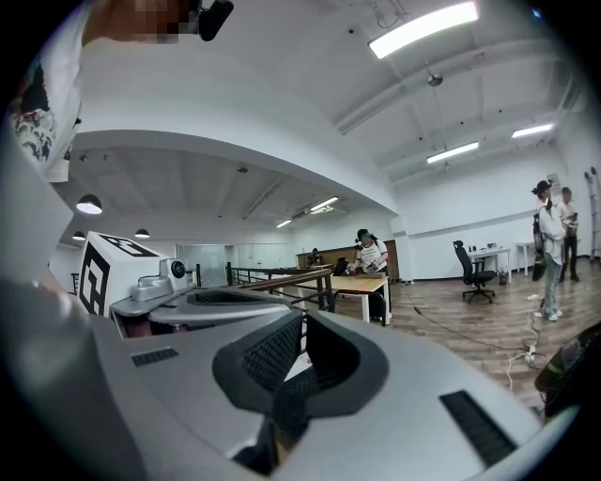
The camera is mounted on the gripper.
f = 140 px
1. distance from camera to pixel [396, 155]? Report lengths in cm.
Depth: 281.6 centimeters.
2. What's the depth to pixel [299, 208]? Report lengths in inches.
Looks like 240.3 inches.
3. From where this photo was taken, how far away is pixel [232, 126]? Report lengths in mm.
Maybe 1018 millimeters.
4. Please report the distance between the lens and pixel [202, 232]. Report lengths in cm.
533.0 centimeters from the camera.
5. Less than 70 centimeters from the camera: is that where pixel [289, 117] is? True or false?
False.
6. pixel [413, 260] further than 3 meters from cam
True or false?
True.
